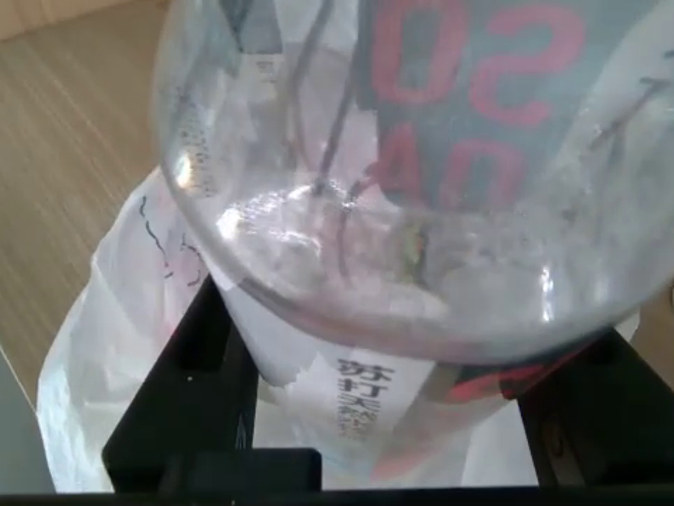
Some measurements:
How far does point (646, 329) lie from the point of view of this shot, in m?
roughly 0.304 metres
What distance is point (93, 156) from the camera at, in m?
roughly 0.329 metres
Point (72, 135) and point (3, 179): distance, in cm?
roughly 5.6 centimetres
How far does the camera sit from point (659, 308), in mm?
roughly 314 millimetres
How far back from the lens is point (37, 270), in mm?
roughly 276 millimetres
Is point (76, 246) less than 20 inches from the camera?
yes
